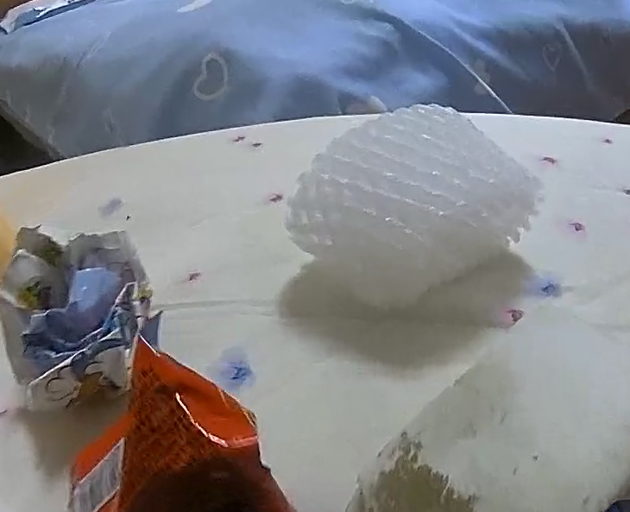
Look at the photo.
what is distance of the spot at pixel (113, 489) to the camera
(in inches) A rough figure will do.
5 in.
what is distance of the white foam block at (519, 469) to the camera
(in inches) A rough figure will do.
4 in.
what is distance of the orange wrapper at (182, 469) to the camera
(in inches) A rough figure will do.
4 in.
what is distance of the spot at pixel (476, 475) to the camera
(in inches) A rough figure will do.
4 in.
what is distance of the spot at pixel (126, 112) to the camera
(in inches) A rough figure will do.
17 in.
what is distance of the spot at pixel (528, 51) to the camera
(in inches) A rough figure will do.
20 in.
